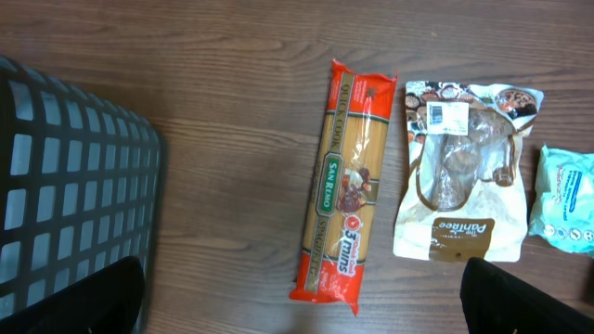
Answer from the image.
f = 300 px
I'd like to know the width of the red-and-orange spaghetti pack @ [343, 198]. A rough figure will do.
About 0.08 m
From where this photo was taken, how far away is the small teal packet @ [561, 216]? A rough figure will do.
About 0.36 m
Along whichever side is longest, how long is the red-and-orange spaghetti pack @ [343, 198]? A rough figure will do.
About 0.29 m
Let me check the distance from the small teal packet @ [561, 216] to the red-and-orange spaghetti pack @ [343, 198]. A rough figure will do.
About 0.26 m
The red-and-orange spaghetti pack @ [343, 198] is how far from the camera? A rough figure will do.
About 0.37 m
